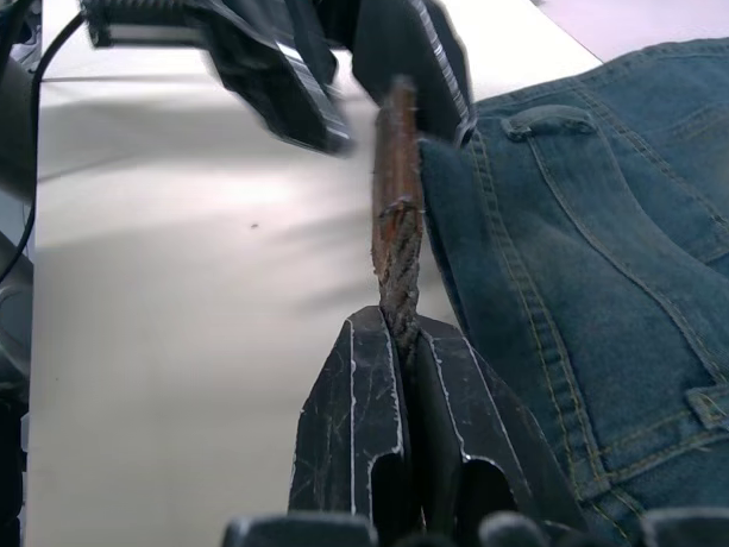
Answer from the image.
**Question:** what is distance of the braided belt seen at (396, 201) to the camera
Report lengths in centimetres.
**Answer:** Roughly 8.3 cm.

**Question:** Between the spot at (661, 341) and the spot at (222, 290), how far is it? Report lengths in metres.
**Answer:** Best guess: 0.203 m.

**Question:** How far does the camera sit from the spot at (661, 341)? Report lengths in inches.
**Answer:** Depth: 7.7 in.

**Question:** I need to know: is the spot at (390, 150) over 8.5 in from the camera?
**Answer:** No

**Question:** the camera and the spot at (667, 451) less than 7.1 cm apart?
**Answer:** No

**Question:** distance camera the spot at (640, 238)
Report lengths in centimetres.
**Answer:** I'd estimate 23.4 cm.

